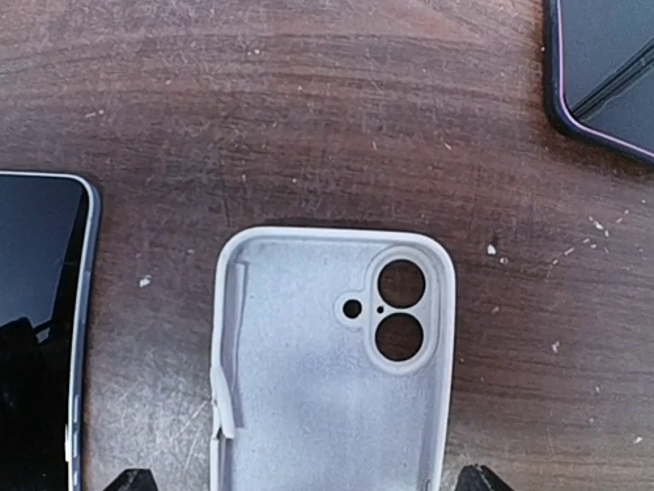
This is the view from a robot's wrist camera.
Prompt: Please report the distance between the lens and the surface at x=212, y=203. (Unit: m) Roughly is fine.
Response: Roughly 0.15 meters

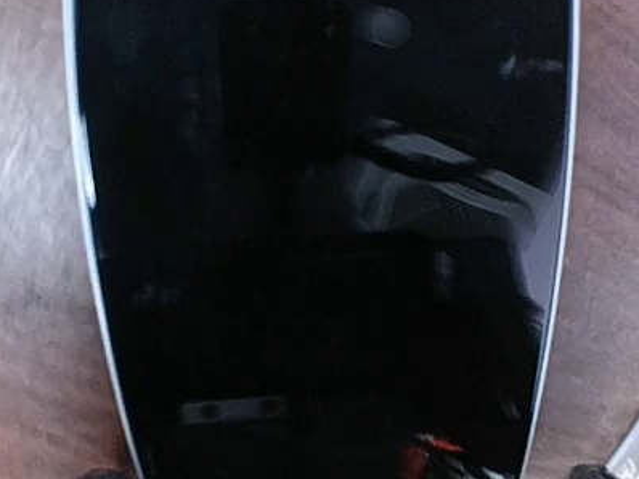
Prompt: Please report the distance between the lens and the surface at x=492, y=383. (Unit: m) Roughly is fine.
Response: Roughly 0.09 meters

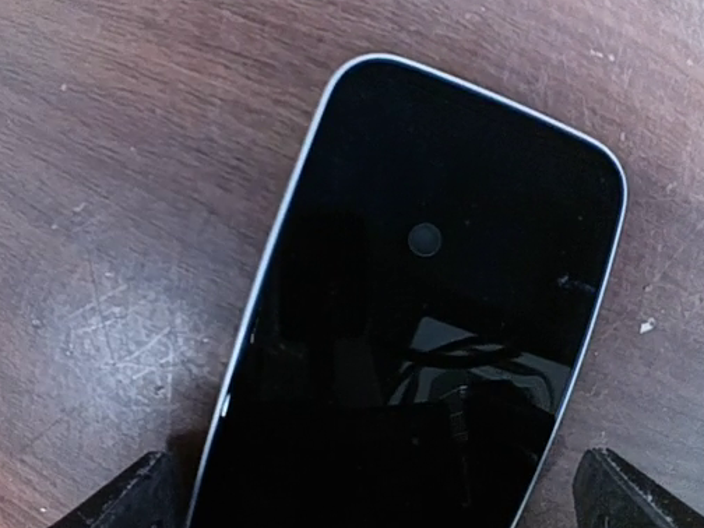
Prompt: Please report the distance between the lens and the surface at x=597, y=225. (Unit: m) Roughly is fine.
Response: Roughly 0.09 meters

